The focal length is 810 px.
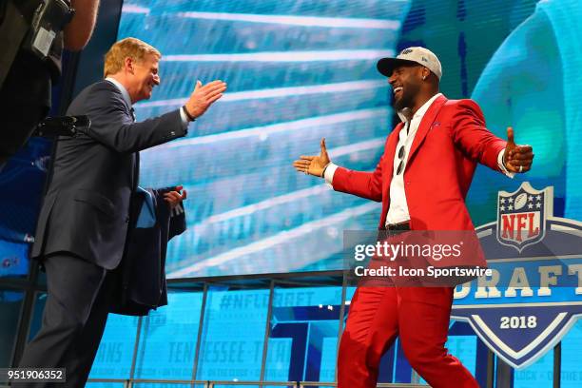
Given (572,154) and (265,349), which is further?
(265,349)

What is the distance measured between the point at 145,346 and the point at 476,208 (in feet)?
8.69

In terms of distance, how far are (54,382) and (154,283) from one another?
53 centimetres

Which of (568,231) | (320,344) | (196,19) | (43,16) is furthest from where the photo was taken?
(196,19)

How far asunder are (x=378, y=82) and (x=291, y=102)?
680mm

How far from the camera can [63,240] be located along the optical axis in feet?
8.21

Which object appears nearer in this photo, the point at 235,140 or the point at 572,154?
the point at 572,154

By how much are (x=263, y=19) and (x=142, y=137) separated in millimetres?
3358

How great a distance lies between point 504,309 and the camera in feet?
12.9

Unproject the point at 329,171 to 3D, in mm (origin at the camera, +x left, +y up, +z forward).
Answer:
(-151, 88, 3189)

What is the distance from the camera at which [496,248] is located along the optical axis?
406 centimetres

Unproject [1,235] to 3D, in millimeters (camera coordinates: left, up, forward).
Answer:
(2282, -326, 6395)

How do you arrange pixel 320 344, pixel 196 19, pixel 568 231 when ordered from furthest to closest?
pixel 196 19 > pixel 320 344 > pixel 568 231

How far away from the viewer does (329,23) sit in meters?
5.40

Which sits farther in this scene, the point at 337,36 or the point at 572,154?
the point at 337,36

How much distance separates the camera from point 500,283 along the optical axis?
3969 millimetres

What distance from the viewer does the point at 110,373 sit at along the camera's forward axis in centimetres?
589

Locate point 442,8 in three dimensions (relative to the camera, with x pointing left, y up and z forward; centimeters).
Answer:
(-91, 111, 485)

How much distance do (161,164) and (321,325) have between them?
189 centimetres

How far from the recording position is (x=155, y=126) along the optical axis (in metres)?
2.63

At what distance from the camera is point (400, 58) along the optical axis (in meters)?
2.99

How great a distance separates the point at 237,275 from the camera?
5.21 meters

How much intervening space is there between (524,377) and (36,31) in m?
3.29
